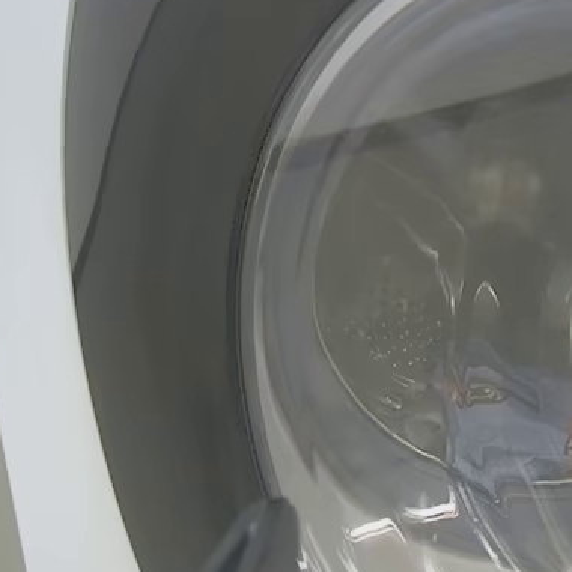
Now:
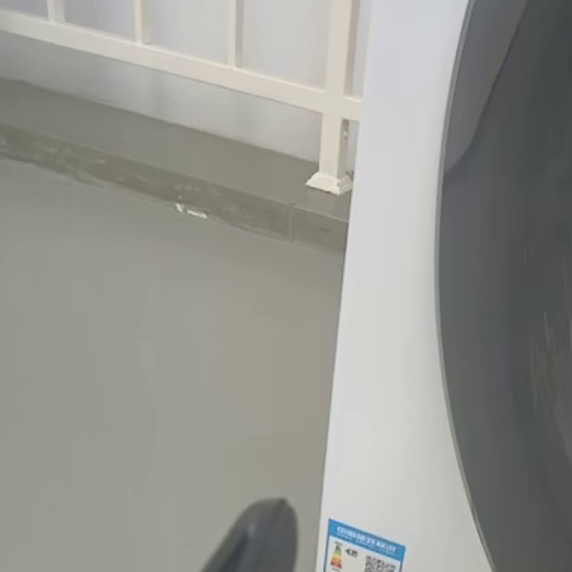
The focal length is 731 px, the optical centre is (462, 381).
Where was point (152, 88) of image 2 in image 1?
out of view
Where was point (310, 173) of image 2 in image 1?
hidden
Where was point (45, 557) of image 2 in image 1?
out of view
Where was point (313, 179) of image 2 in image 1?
hidden
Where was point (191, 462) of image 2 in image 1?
out of view
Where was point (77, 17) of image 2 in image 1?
out of view
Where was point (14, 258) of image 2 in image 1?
out of view
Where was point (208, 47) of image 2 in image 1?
out of view
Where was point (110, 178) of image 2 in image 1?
out of view
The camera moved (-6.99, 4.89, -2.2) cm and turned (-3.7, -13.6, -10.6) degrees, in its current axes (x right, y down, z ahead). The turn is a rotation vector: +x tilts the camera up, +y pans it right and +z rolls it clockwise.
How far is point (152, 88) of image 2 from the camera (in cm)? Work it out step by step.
Same point in image 1: out of view, so can't triangulate
Depth by eye ≈ 111.3 cm
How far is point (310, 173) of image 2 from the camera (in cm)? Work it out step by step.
Same point in image 1: hidden, so can't triangulate
Depth by eye ≈ 111.5 cm
